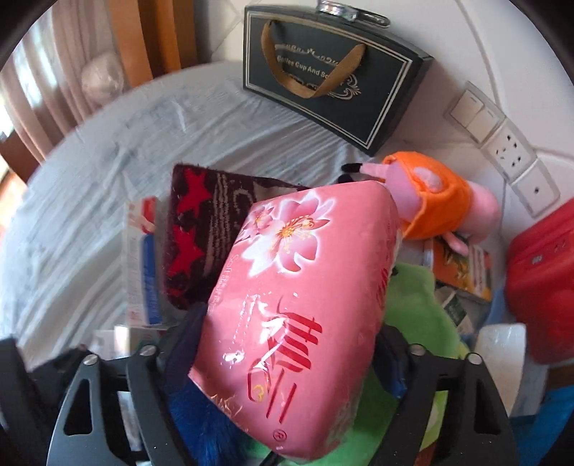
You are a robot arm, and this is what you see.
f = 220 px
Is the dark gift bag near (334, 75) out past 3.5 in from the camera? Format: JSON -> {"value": true}
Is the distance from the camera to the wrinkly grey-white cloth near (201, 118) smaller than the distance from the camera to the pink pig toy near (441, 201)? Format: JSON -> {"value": false}
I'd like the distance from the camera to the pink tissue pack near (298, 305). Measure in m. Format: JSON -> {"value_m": 0.085}
